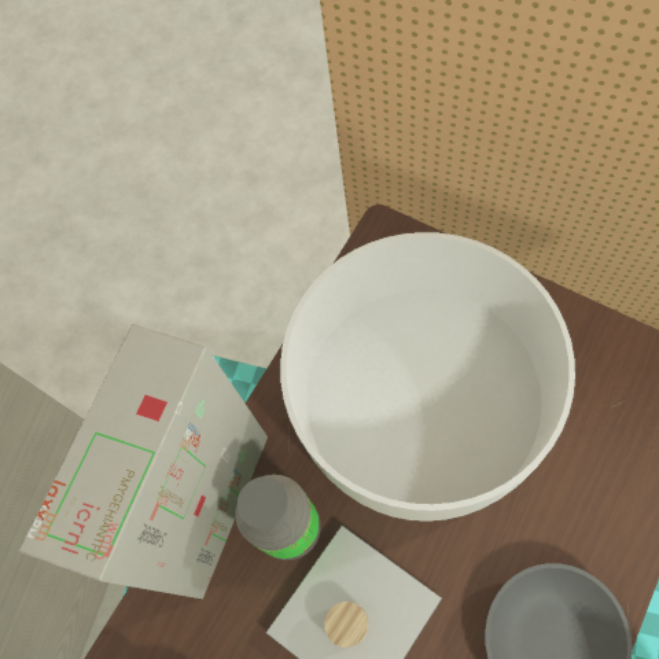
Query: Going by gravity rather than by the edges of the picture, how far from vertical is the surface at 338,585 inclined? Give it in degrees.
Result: Approximately 90 deg
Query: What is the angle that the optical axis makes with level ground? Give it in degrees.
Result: Approximately 67 deg
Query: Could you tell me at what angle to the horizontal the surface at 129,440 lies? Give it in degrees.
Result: Approximately 0 deg
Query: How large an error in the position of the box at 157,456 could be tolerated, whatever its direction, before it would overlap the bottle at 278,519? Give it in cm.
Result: Approximately 1.7 centimetres
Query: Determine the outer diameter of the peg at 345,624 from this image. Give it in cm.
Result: Approximately 2.8 centimetres
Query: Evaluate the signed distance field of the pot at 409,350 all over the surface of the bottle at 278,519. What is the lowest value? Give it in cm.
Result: Approximately 1.8 centimetres
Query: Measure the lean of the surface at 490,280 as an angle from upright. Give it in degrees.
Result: Approximately 3 deg
